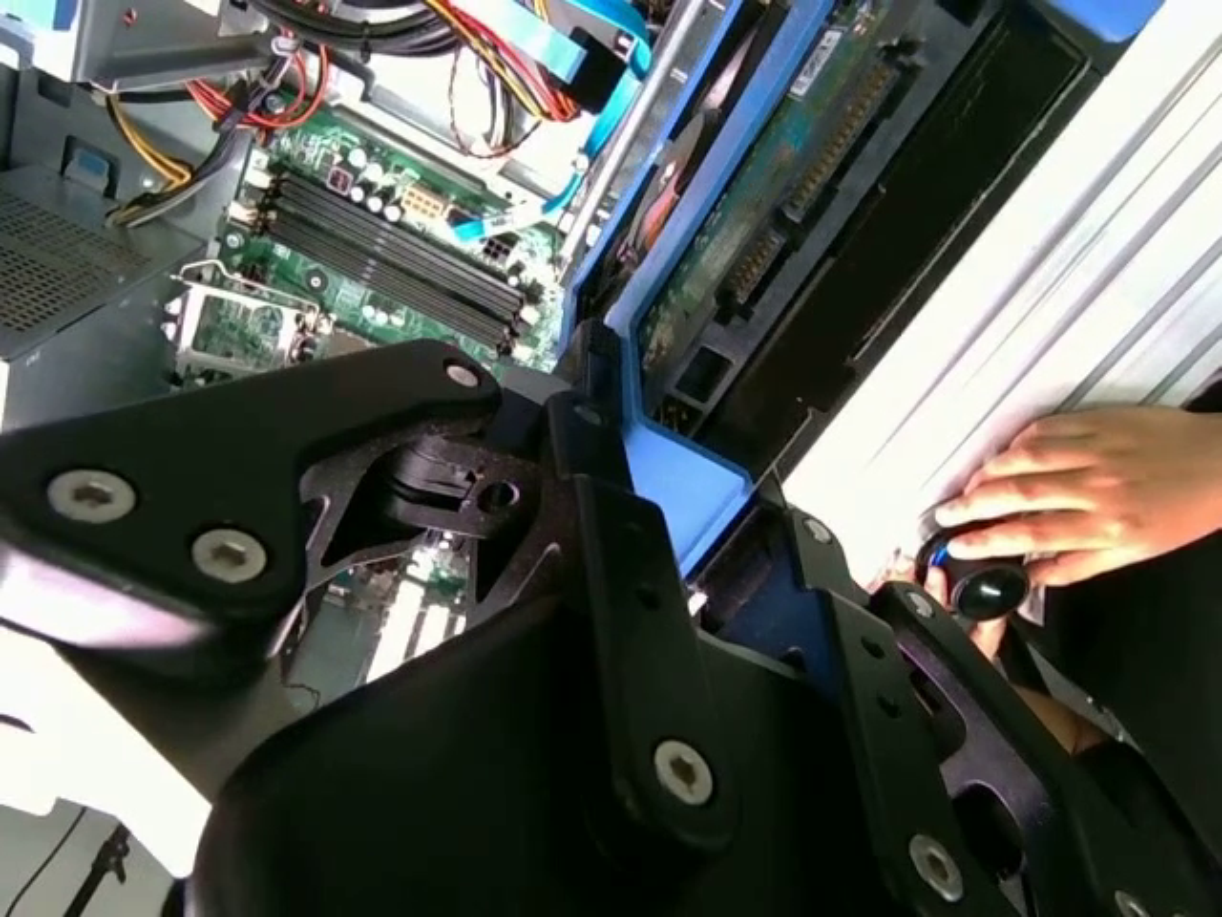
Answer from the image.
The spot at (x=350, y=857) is 37 centimetres above the tabletop.
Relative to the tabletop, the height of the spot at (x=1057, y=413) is 0 centimetres.
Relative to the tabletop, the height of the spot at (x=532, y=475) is 30 centimetres.
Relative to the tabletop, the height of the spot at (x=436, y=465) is 31 centimetres.
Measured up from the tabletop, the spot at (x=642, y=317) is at 25 centimetres.
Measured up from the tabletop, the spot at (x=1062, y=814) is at 34 centimetres.
